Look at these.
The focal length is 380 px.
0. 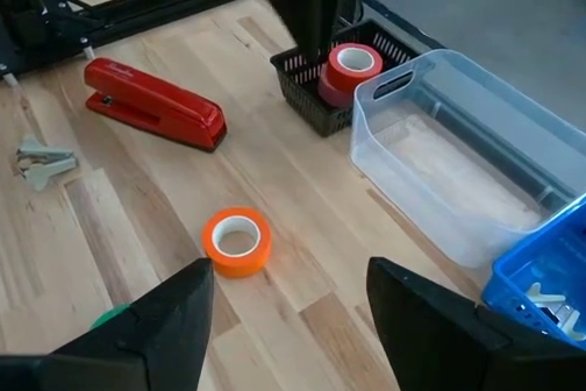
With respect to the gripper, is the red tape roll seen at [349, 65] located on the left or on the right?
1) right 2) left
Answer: 1) right
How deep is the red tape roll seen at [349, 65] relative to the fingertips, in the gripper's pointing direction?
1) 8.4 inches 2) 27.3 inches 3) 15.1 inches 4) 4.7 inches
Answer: 3) 15.1 inches
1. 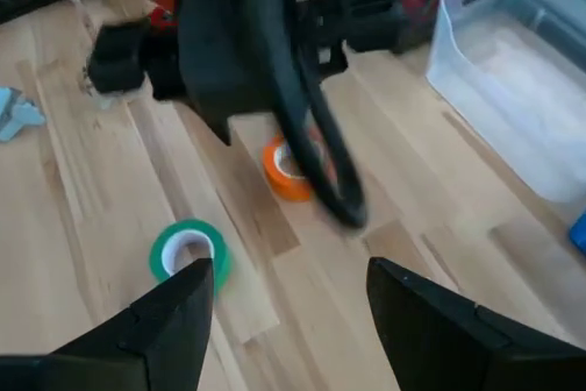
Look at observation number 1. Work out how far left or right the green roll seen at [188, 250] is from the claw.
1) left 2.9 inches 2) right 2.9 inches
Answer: 1) left 2.9 inches
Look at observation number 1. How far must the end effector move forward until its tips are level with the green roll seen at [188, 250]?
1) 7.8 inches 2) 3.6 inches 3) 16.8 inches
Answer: 1) 7.8 inches
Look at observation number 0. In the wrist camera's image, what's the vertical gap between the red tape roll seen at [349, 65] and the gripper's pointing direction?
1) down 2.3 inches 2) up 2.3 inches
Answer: 2) up 2.3 inches
